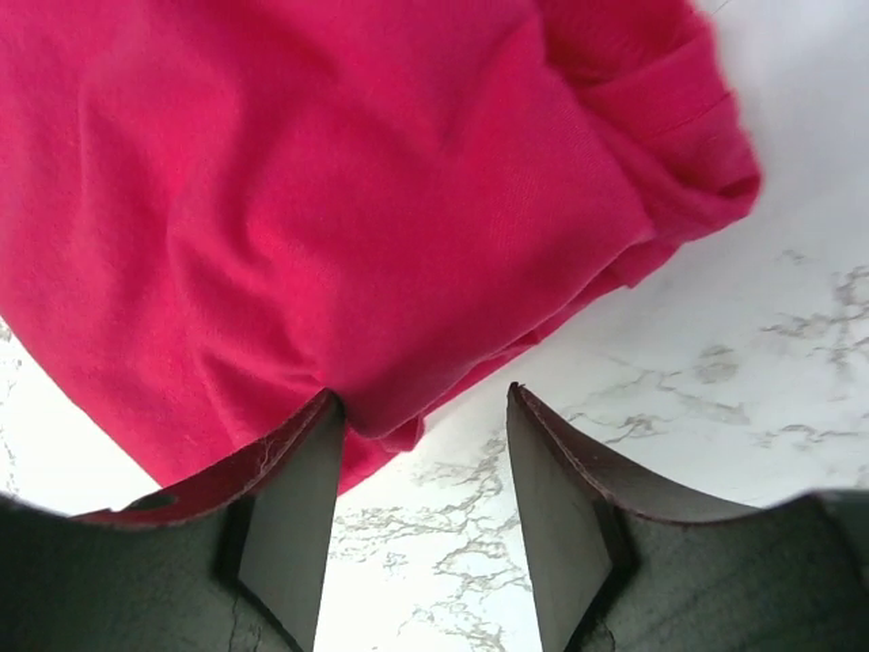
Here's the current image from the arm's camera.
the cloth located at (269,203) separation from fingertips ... 7 cm.
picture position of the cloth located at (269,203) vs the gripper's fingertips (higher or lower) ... Higher.
